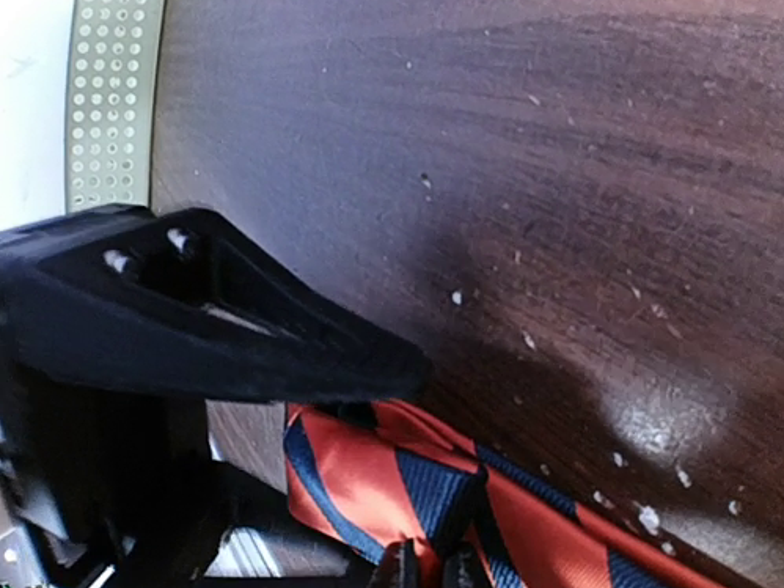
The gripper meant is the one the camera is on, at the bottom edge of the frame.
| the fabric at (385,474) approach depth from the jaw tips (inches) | 0.5 |
